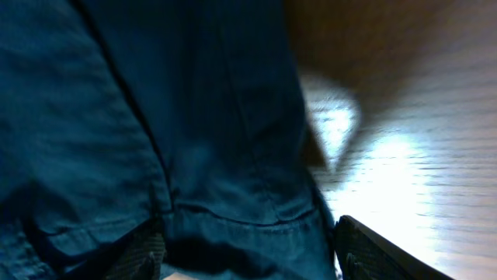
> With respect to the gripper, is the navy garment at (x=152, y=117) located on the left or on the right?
left
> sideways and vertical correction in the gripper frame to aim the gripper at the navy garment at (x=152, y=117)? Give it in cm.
left by 3.6 / up by 3.8
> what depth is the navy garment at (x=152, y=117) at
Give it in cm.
9.5
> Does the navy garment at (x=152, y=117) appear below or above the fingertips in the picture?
above
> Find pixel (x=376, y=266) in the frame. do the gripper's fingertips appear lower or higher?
higher
